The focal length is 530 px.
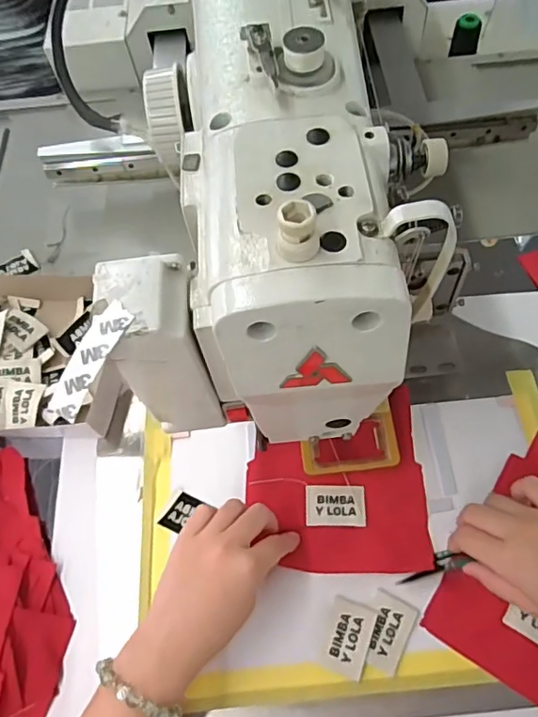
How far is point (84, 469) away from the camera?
48.8 centimetres

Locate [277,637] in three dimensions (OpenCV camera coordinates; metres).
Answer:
(0.007, 0.211, 0.396)

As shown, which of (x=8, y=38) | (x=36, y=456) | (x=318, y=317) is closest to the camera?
(x=318, y=317)

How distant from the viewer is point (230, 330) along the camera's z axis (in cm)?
25.3

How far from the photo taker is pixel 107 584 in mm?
445

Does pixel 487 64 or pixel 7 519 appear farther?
pixel 487 64

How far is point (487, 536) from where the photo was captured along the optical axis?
0.366 meters

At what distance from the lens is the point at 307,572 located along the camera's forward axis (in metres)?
0.416

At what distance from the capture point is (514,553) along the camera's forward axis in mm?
348

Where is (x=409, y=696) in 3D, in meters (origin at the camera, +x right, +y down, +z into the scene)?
(0.102, 0.245, 0.374)

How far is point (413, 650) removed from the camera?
0.386 m

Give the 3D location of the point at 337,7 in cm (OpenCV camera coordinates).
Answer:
(4.5, -22.7, 34.8)

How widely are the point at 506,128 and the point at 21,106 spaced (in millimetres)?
650

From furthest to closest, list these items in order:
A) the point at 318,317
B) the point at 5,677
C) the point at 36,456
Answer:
1. the point at 36,456
2. the point at 5,677
3. the point at 318,317

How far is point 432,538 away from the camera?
42.1 cm

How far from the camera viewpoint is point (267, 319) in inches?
9.77

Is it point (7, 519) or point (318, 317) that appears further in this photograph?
point (7, 519)

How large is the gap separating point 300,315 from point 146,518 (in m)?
0.285

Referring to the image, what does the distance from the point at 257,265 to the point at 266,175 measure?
5.6 centimetres

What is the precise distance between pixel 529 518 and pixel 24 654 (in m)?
0.377

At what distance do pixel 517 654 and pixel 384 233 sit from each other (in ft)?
1.087

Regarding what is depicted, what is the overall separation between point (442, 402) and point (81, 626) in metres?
0.357

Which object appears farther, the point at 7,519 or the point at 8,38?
the point at 8,38
